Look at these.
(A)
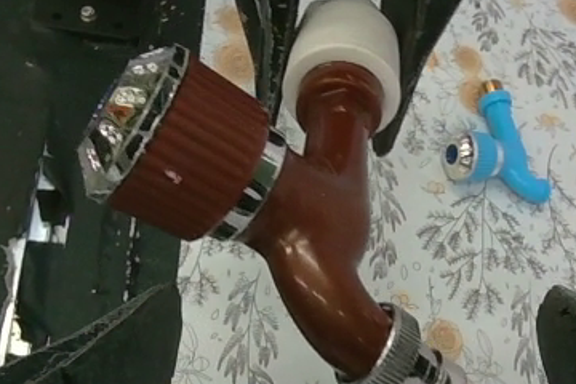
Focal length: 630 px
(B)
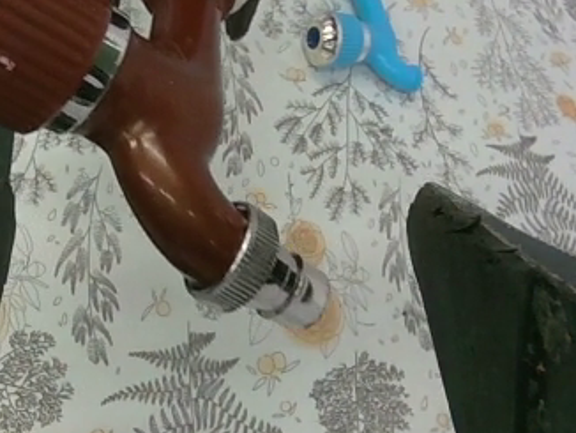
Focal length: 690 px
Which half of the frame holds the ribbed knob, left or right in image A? left
